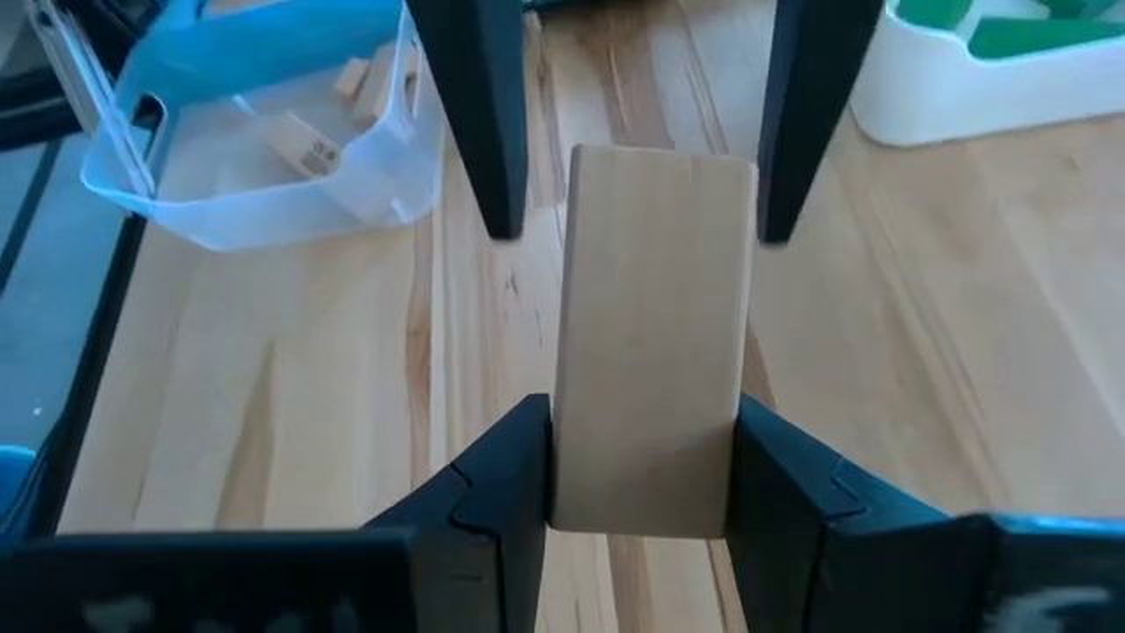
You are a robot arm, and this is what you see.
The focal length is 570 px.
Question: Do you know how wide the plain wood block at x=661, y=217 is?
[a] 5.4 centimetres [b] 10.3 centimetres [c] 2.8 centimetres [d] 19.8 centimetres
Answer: c

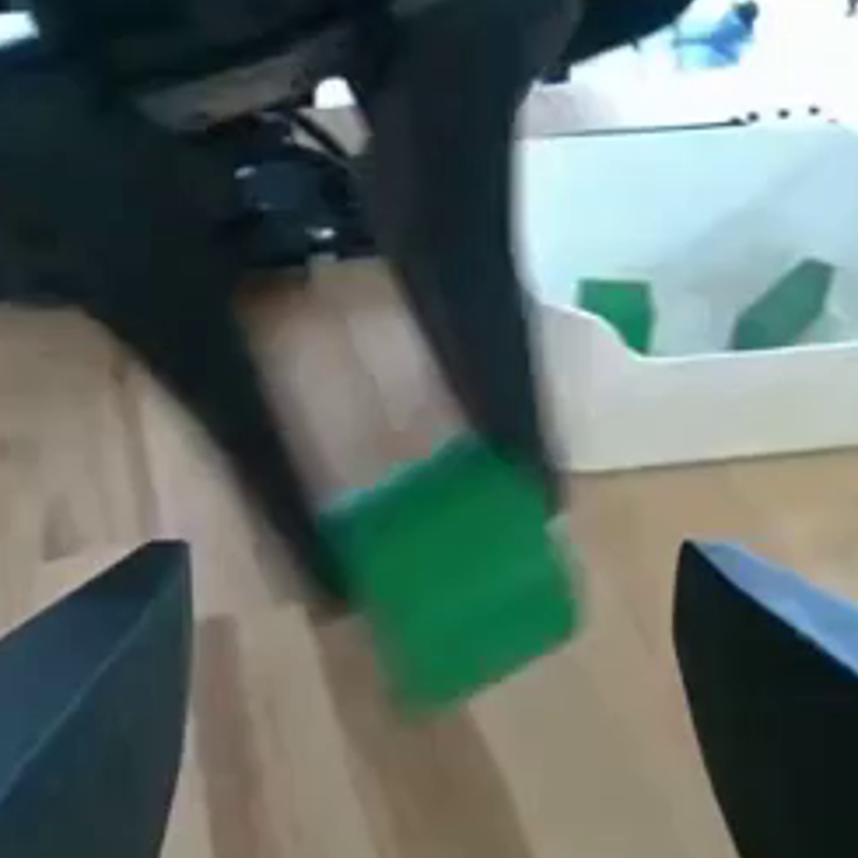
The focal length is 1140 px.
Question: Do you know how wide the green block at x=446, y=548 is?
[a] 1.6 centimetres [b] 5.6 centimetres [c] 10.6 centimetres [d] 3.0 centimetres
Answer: d

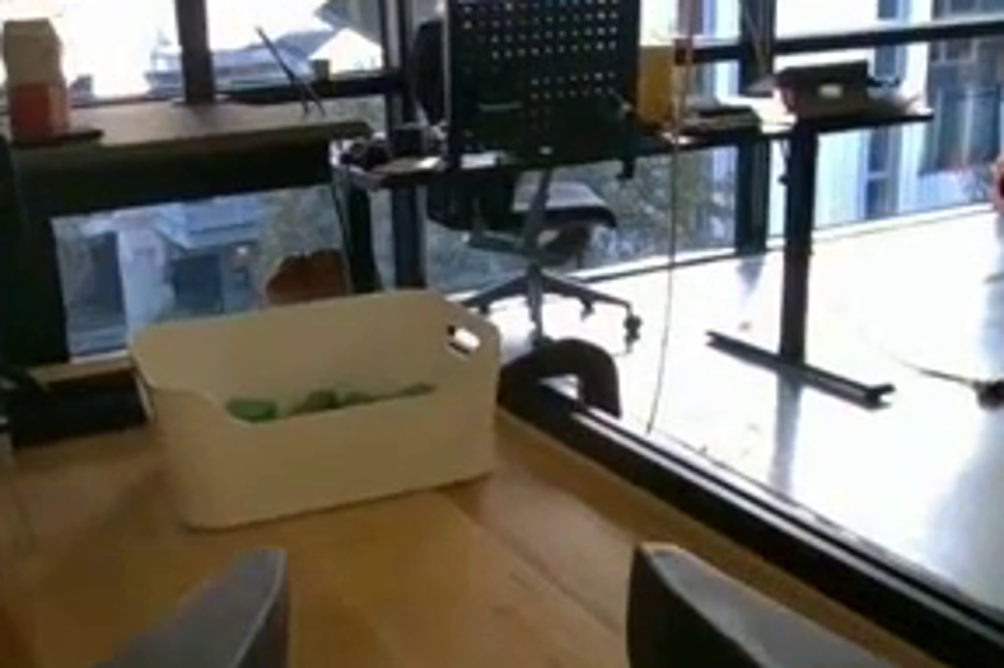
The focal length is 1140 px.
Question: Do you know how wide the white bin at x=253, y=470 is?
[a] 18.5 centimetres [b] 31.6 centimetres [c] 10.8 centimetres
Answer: a

